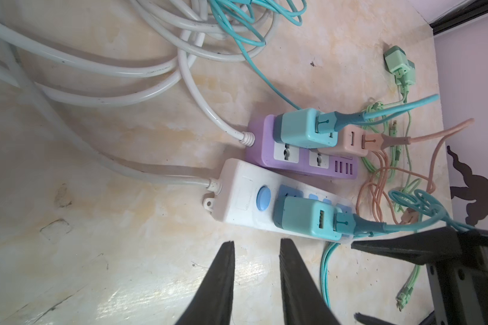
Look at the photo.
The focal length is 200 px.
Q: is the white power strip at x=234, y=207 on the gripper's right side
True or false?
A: False.
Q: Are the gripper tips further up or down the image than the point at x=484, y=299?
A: Up.
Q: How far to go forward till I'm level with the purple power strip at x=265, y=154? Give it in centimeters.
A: 10 centimeters.
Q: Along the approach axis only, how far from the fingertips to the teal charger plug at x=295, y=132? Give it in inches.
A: 4 inches.
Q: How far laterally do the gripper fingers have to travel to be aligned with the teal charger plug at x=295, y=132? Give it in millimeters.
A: Right 35 millimeters.
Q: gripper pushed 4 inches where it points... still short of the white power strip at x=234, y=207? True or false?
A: False.
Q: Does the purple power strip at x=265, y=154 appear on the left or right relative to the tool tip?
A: Right.
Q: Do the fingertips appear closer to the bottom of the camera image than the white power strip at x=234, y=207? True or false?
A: True.
